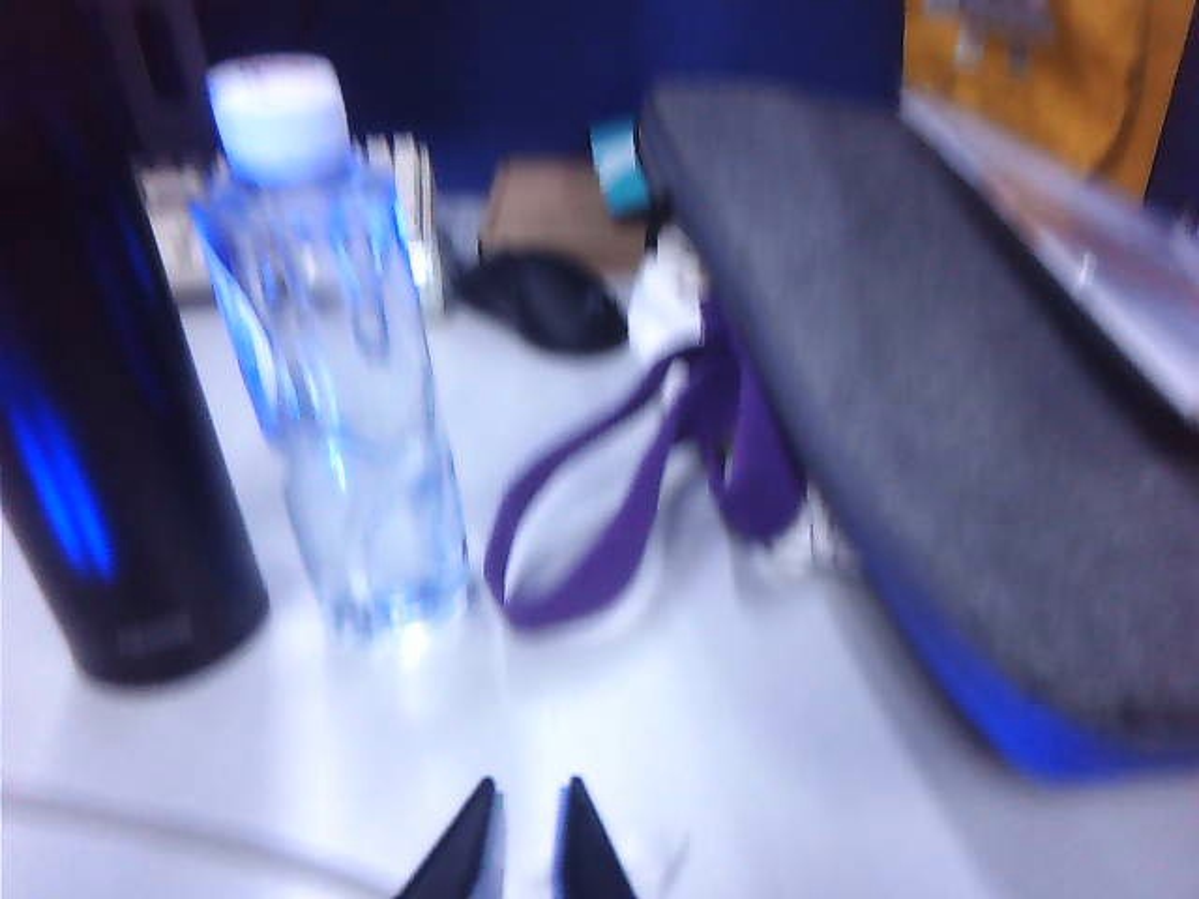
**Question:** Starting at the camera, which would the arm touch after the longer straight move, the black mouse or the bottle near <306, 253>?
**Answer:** The black mouse

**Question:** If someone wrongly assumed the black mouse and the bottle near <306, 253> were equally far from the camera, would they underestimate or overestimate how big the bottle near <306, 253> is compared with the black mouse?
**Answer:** Overestimate

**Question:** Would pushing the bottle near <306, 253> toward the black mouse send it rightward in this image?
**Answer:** Yes

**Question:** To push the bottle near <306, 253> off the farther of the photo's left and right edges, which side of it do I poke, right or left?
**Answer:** Left

